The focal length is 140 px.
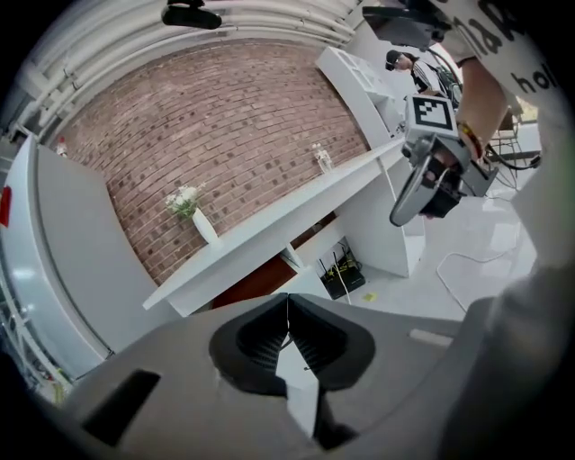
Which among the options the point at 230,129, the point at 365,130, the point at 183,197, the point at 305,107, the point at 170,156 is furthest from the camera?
the point at 365,130

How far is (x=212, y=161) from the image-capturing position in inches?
28.25

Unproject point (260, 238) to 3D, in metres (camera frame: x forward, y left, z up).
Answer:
(0.307, 0.062, -0.019)

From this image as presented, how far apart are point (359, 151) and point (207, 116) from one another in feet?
4.560

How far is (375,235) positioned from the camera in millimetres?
722

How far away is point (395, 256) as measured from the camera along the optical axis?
66.6 centimetres

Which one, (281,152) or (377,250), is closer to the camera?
(377,250)

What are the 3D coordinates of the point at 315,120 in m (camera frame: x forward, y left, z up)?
(0.976, -0.244, 0.958)

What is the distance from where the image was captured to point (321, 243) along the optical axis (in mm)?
873

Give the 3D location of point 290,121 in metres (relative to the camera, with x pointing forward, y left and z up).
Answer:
(0.890, -0.021, 0.844)

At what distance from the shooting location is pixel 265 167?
0.848 meters

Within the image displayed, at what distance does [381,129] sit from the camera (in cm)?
97.0

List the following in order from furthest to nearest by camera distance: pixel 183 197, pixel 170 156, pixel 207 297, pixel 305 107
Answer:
pixel 305 107 > pixel 170 156 > pixel 183 197 > pixel 207 297

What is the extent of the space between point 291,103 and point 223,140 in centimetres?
68.6

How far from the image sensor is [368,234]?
771 millimetres

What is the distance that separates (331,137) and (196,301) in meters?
1.412

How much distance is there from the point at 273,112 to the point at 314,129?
0.369 m

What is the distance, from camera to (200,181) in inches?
27.54

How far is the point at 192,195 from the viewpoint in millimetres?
575

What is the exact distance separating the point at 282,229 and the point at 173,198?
1.913 feet

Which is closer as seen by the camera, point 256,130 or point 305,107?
point 256,130

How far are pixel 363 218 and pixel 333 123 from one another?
99.6 cm

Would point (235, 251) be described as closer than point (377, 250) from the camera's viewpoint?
Yes
